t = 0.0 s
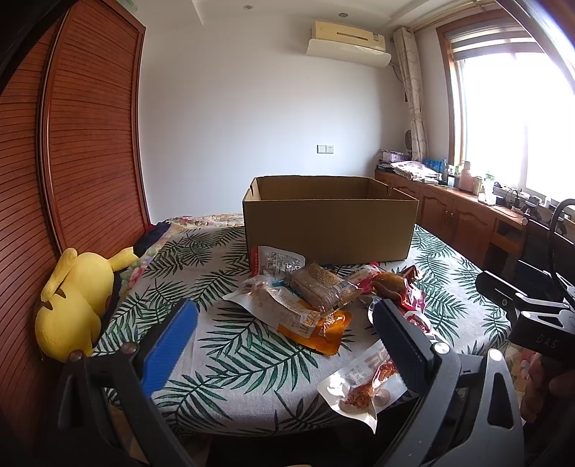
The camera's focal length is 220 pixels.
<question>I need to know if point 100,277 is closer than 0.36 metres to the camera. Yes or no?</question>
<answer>No.</answer>
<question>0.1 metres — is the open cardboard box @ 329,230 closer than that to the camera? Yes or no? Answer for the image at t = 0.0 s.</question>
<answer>No.</answer>
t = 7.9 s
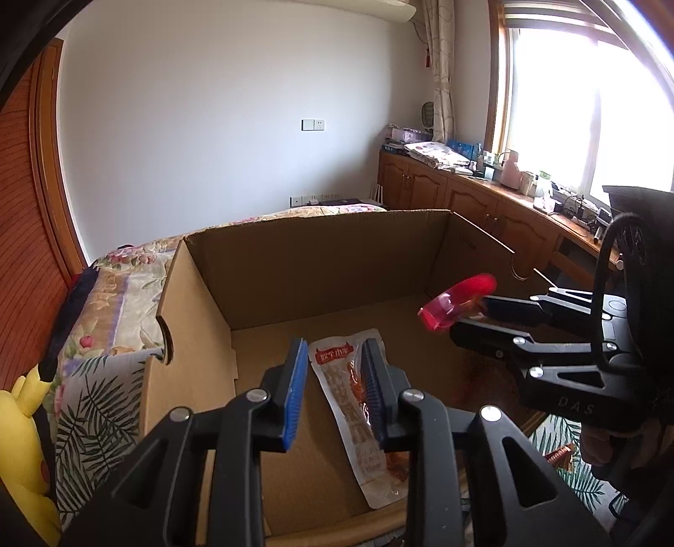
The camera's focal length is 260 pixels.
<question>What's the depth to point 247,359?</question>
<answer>Roughly 0.24 metres.</answer>
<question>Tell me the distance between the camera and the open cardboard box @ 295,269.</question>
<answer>Roughly 0.26 metres.</answer>
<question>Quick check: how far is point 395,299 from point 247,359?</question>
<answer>Roughly 0.20 metres.</answer>
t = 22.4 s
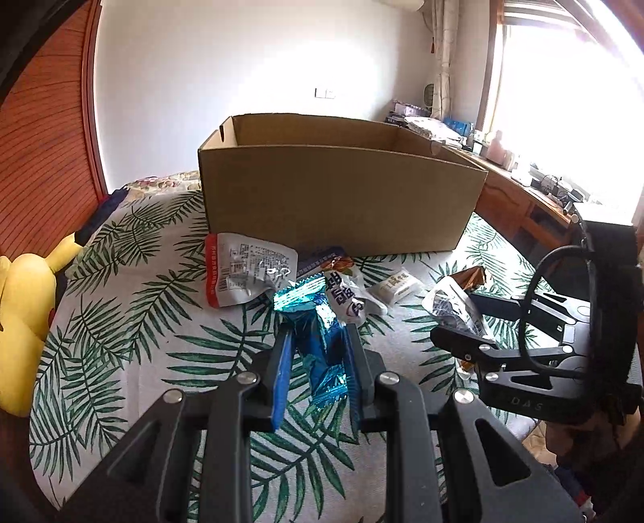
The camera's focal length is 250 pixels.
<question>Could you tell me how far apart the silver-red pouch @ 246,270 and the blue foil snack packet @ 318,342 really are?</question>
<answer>Roughly 0.11 metres.</answer>
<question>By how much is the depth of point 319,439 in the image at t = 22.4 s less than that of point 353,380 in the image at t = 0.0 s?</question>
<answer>0.04 metres.</answer>
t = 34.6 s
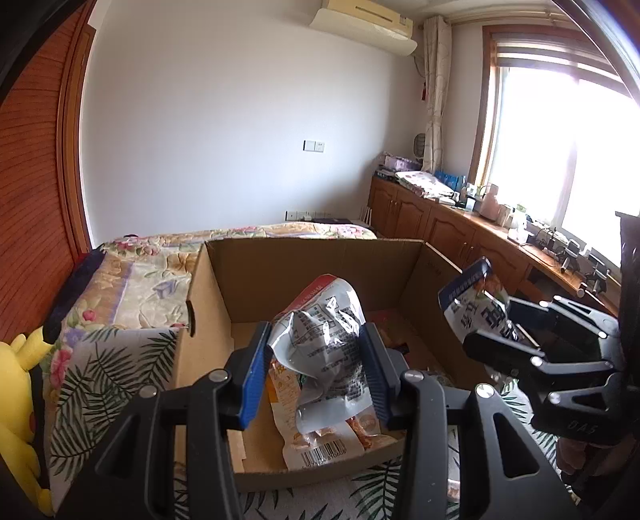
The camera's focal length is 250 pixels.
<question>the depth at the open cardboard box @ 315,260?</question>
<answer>Roughly 0.30 metres.</answer>
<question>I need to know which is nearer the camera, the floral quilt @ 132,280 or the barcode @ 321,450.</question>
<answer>The barcode.</answer>
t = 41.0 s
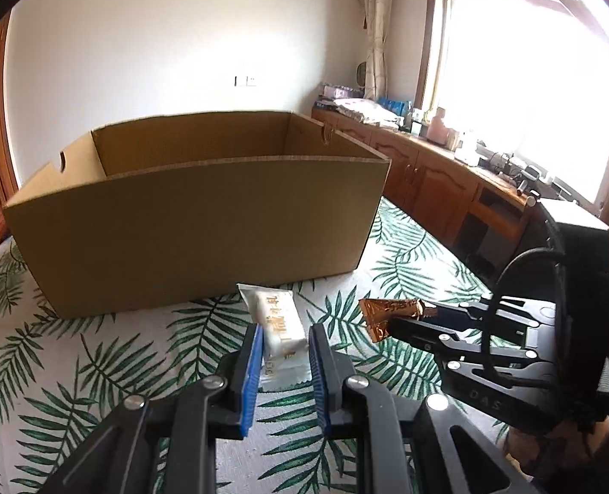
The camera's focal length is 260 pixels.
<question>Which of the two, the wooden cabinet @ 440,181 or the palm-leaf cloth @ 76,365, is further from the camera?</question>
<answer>The wooden cabinet.</answer>
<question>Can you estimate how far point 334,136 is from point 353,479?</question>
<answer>Roughly 0.30 metres.</answer>
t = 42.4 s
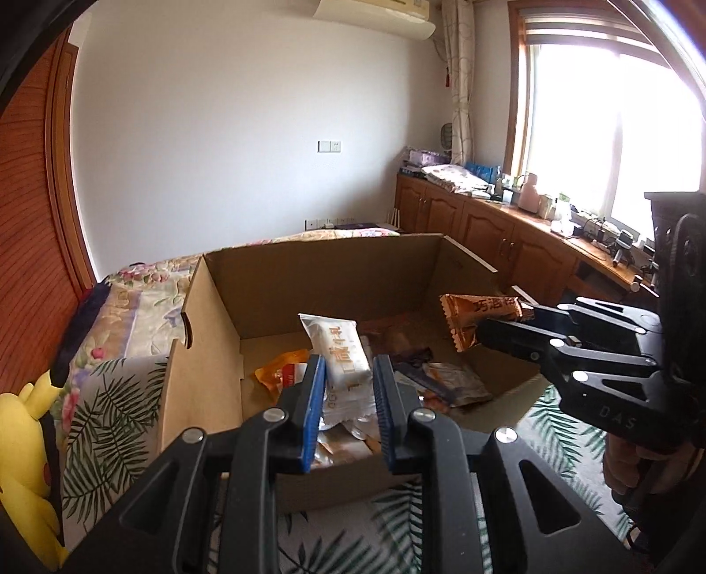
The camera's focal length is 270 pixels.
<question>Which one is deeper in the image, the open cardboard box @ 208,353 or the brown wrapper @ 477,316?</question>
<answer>The open cardboard box.</answer>
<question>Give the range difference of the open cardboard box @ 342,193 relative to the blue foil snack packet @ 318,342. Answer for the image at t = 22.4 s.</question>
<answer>Roughly 0.10 metres.</answer>
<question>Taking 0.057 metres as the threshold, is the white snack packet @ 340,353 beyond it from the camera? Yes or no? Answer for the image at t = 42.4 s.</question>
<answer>Yes.</answer>
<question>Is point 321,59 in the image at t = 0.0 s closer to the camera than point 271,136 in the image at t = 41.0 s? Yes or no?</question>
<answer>No.</answer>
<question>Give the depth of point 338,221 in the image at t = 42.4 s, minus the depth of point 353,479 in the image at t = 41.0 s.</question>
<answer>1.96 metres.</answer>
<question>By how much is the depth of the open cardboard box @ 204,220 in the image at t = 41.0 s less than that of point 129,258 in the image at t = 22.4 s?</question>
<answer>0.07 metres.</answer>
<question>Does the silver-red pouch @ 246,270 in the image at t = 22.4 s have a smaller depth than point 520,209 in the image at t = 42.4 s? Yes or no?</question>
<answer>Yes.</answer>
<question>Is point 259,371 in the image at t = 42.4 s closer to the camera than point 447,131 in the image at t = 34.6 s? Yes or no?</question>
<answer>Yes.</answer>
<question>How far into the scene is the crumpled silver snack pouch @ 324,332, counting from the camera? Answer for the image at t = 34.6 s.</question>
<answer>Roughly 0.11 metres.</answer>
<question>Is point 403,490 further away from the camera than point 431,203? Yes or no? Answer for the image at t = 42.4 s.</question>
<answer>No.</answer>
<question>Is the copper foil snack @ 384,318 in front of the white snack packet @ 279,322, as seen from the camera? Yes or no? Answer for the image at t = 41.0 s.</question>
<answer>No.</answer>
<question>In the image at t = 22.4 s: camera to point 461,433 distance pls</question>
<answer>Roughly 0.05 metres.</answer>
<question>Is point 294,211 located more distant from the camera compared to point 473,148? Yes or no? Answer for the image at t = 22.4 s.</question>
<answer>No.</answer>
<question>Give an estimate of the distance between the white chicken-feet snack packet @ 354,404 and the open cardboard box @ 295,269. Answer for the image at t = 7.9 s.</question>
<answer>Roughly 0.14 metres.</answer>
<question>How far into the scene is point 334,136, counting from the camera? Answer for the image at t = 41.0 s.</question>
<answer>Roughly 0.27 metres.</answer>
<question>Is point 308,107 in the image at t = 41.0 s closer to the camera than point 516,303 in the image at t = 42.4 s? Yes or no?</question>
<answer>No.</answer>
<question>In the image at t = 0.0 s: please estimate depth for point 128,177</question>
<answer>Roughly 0.92 metres.</answer>
